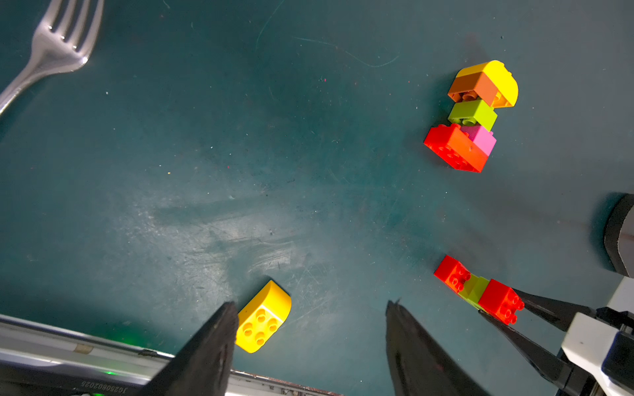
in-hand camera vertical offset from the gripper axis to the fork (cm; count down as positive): -9.9
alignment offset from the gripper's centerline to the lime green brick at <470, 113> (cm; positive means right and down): [15.8, -5.3]
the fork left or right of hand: left
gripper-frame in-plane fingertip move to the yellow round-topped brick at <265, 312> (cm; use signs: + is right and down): [-4.5, 9.7]
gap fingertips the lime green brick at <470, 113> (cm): 23.9
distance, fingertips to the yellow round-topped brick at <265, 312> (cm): 13.0
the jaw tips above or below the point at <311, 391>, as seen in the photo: above
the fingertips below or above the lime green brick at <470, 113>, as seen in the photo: below
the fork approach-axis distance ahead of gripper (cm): 10.3
